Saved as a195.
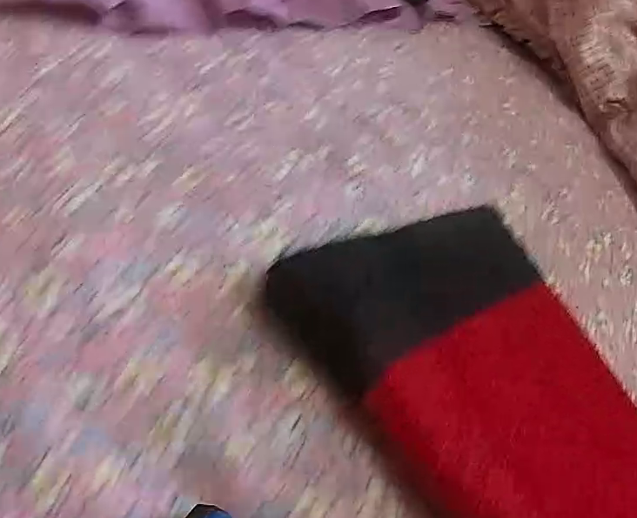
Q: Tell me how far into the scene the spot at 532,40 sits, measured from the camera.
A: 0.39 meters
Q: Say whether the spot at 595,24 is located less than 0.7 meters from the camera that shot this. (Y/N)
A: Y
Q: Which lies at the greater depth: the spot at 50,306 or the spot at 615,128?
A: the spot at 615,128
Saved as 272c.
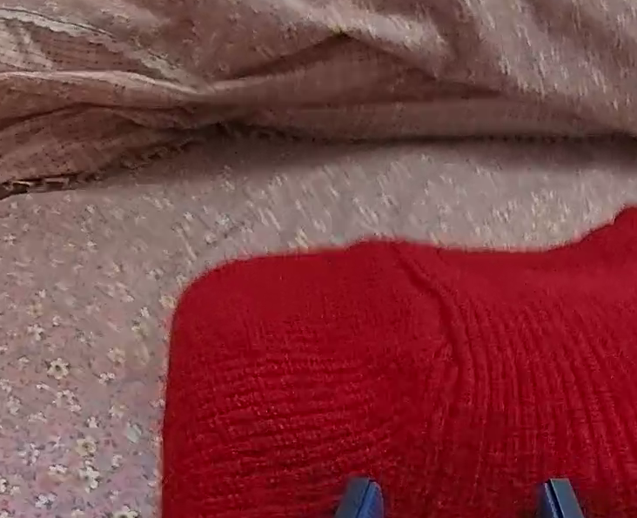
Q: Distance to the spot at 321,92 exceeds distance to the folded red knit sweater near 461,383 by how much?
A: 0.21 meters
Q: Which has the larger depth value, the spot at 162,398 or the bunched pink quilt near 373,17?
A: the bunched pink quilt near 373,17
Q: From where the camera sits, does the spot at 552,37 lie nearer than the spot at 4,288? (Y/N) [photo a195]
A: N
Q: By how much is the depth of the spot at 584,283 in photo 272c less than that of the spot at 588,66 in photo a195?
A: 0.17 meters
